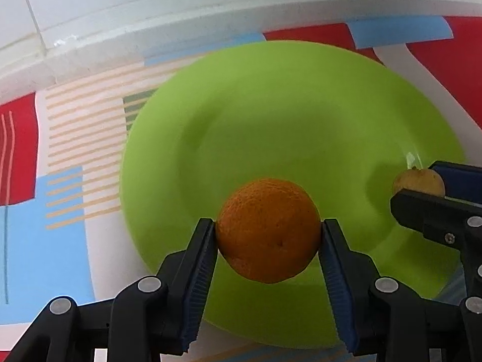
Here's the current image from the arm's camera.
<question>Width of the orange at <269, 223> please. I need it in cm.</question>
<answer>about 3.7 cm</answer>
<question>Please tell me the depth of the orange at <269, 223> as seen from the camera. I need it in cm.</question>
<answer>about 10.1 cm</answer>
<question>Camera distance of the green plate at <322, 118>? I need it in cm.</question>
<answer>about 21.4 cm</answer>
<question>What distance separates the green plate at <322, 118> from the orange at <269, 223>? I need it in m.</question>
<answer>about 0.128 m</answer>
